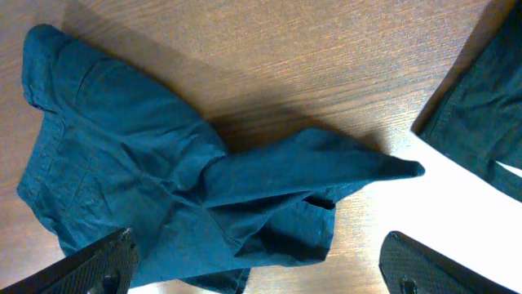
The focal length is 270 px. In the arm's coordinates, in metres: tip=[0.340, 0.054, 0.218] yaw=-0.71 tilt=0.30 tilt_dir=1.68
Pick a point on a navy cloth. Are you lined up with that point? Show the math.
Navy cloth: at (133, 167)
Spot straight below the gripper: (300, 140)
Gap right in the image ≈ -0.219 m
Gap up in the image ≈ -0.050 m
Image right, in the arm's axes = (cos(yaw), sin(yaw)) = (cos(-0.71), sin(-0.71)) = (0.758, -0.652)
Image up, in the arm's axes = (-sin(yaw), cos(yaw)) = (0.652, 0.758)
Move = gap right × image right + gap up × image up = -0.219 × (0.758, -0.652) + (-0.050) × (0.652, 0.758) = (-0.199, 0.105) m
Target = tip + move = (0.340, 0.054) + (-0.199, 0.105) = (0.141, 0.159) m
Distance to move = √((-0.199)² + 0.105²) = 0.225 m
Lined up (within 0.02 m)? 0.225 ≥ 0.02, so no
